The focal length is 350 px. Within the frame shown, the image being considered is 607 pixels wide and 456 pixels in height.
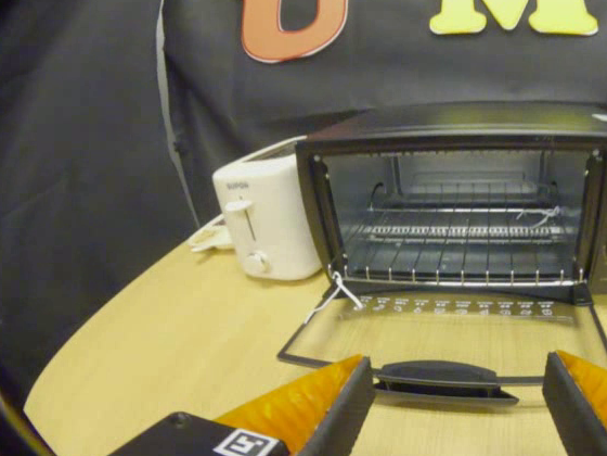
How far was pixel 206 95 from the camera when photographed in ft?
2.772

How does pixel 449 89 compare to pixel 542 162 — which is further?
pixel 449 89

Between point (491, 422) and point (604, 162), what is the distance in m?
0.244

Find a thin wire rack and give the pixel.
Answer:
(464, 236)

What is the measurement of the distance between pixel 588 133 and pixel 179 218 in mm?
974

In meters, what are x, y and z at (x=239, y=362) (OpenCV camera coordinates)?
(-0.078, 0.149, 0.339)

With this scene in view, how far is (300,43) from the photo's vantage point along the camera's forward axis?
68.9 cm

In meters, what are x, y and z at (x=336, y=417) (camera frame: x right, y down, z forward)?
(0.004, 0.070, 0.102)

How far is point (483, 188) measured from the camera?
444mm

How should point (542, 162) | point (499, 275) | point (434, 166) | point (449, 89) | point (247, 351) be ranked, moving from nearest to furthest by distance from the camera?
point (499, 275), point (247, 351), point (542, 162), point (434, 166), point (449, 89)

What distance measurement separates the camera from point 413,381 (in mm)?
202

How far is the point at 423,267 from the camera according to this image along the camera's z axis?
0.334 meters

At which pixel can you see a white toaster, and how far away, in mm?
[263,225], 412 mm

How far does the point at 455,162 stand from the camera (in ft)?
1.493

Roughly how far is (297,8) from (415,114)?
0.541m

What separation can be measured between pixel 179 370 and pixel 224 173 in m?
0.258

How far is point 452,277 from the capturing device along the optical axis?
31.1 cm

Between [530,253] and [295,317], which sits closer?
[530,253]

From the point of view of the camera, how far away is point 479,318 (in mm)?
284
